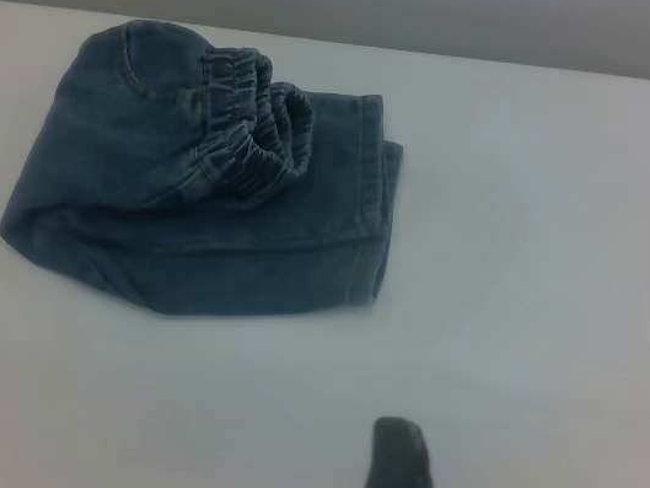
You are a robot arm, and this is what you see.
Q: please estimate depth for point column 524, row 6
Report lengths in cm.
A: 80.2 centimetres or so.
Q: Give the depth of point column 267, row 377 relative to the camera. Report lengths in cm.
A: I'd say 52.0 centimetres.
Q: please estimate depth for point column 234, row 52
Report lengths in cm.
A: Its depth is about 60.0 centimetres.
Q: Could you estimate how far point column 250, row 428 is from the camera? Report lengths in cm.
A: 49.5 centimetres, roughly.
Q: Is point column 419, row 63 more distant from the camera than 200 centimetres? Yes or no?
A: no
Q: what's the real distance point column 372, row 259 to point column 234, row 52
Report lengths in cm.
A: roughly 19.9 centimetres
